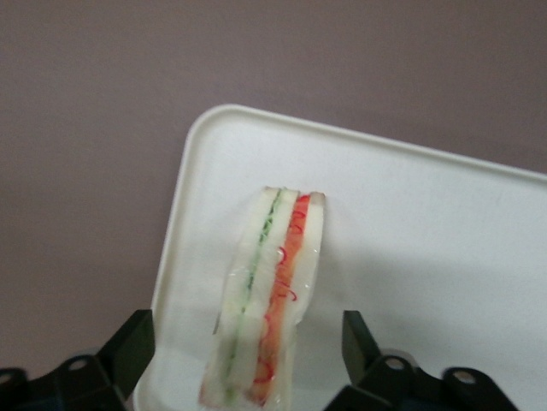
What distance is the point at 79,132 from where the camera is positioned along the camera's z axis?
265 mm

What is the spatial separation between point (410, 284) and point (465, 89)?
0.15 m

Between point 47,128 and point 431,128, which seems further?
point 47,128

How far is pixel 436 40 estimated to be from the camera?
237 millimetres

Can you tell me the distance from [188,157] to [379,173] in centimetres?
14.2

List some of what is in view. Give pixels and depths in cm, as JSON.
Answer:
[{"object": "sandwich", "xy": [269, 296], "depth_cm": 18.4}]

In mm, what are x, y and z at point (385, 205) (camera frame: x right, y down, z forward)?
(81, -3, 246)

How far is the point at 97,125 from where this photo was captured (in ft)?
0.86

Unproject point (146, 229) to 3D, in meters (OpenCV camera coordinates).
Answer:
(-0.103, 0.016, 0.264)

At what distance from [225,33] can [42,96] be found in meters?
0.16

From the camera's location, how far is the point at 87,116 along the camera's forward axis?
0.26 metres

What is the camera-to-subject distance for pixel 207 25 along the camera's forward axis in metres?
0.25

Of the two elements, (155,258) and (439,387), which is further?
(155,258)

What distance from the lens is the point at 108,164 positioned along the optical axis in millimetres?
264

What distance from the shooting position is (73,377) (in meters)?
0.10

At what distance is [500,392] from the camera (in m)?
0.09

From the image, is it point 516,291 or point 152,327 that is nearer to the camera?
point 152,327

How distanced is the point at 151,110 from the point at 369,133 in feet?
0.55
